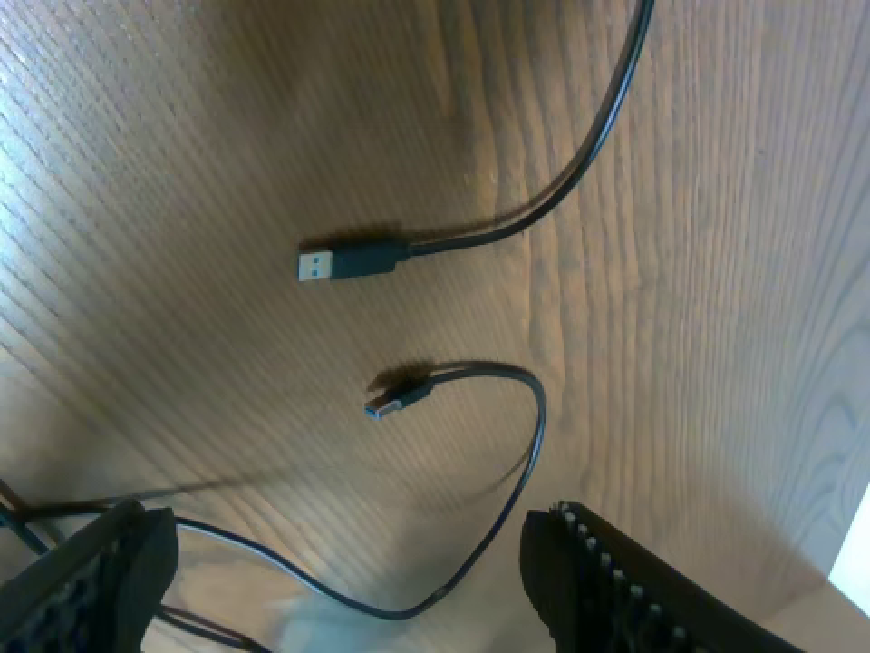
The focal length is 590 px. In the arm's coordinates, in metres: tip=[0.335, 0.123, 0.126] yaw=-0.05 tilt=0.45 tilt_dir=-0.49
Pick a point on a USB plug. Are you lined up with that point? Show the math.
USB plug: at (345, 263)
Going straight down, the gripper lands at: (187, 201)
Error right in the image ≈ 0.054 m
Error up in the image ≈ -0.033 m
Image right, in the arm's axes = (cos(yaw), sin(yaw)) = (cos(-0.05), sin(-0.05)) = (0.999, -0.050)
Image up, in the arm's axes = (-sin(yaw), cos(yaw)) = (0.050, 0.999)
Move = error right × image right + error up × image up = 0.054 × (0.999, -0.050) + (-0.033) × (0.050, 0.999) = (0.052, -0.036) m
Target = tip + move = (0.335, 0.123) + (0.052, -0.036) = (0.387, 0.087) m
Length of the move = √(0.052² + (-0.036)²) = 0.063 m
Lined up (within 0.02 m)? 0.063 ≥ 0.02, so no
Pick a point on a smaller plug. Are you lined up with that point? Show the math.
Smaller plug: at (394, 394)
Going straight down, the gripper lands at: (187, 201)
Error right in the image ≈ 0.081 m
Error up in the image ≈ -0.114 m
Image right, in the arm's axes = (cos(yaw), sin(yaw)) = (cos(-0.05), sin(-0.05)) = (0.999, -0.050)
Image up, in the arm's axes = (-sin(yaw), cos(yaw)) = (0.050, 0.999)
Move = error right × image right + error up × image up = 0.081 × (0.999, -0.050) + (-0.114) × (0.050, 0.999) = (0.075, -0.118) m
Target = tip + move = (0.335, 0.123) + (0.075, -0.118) = (0.410, 0.005) m
Length of the move = √(0.075² + (-0.118)²) = 0.140 m
Lined up (within 0.02 m)? 0.140 ≥ 0.02, so no
